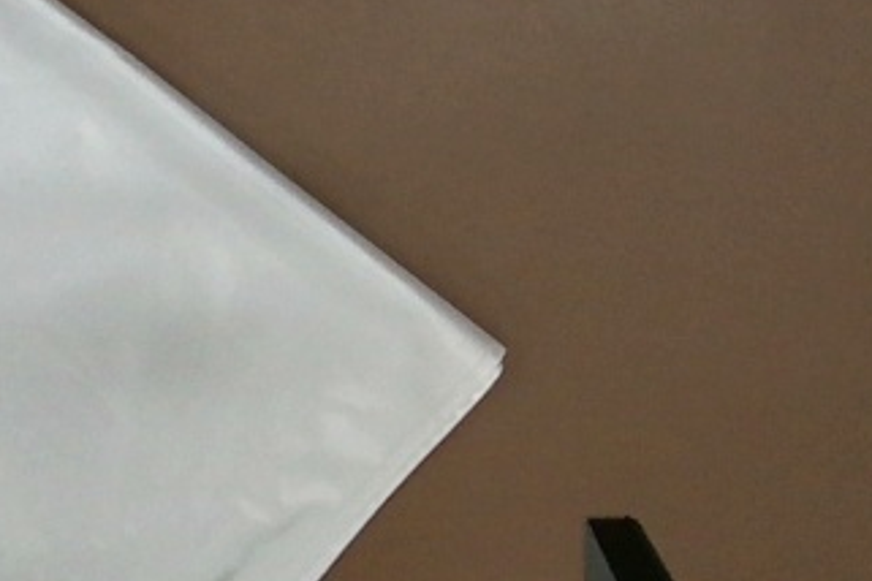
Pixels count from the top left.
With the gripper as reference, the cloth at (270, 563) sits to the left.
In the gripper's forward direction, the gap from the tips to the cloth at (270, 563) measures 38 cm.
